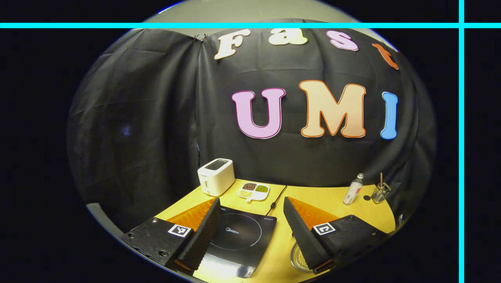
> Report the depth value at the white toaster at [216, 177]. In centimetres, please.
57.5 cm
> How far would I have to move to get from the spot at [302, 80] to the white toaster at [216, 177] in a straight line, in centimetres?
68.8 cm
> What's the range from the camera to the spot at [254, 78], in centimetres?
59.9 cm
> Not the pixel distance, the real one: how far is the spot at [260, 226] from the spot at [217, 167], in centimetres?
40.9 cm
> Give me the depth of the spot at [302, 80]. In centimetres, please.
50.1 cm
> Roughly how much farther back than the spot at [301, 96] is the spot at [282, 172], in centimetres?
16.1 cm
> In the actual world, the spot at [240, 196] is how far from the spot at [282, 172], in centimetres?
28.6 cm
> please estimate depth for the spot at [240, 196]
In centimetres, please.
60.1 cm
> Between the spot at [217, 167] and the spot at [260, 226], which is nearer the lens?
the spot at [260, 226]
